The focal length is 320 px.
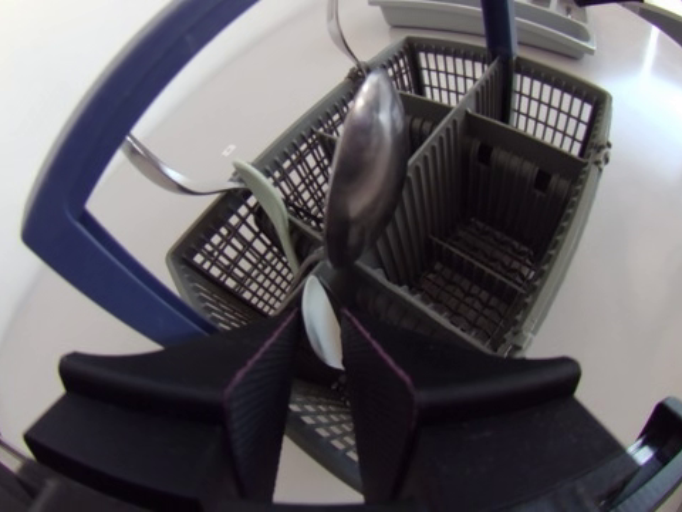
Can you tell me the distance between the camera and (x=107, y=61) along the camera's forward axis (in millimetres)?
378

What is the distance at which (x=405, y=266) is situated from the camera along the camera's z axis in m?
0.181

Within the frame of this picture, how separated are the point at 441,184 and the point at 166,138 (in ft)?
1.603

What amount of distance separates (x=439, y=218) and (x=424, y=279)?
42mm

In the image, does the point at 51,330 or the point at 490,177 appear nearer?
the point at 490,177

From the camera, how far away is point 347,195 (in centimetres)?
7.9

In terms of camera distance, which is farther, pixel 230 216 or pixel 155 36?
pixel 230 216

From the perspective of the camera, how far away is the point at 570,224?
0.103 m

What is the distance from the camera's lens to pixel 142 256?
334mm

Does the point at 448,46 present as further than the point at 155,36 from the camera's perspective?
Yes

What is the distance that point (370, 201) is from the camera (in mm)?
82

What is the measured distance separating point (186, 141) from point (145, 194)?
0.105m

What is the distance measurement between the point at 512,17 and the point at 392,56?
0.288 feet

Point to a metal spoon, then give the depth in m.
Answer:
(357, 150), 0.072 m

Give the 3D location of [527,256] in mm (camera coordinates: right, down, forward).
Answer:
(127, 3, 193)

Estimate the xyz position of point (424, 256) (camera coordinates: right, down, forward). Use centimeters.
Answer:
(5.1, 0.1, 19.5)

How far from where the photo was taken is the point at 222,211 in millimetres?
172

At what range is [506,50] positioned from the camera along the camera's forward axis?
0.145 m

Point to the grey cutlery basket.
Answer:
[547, 114]
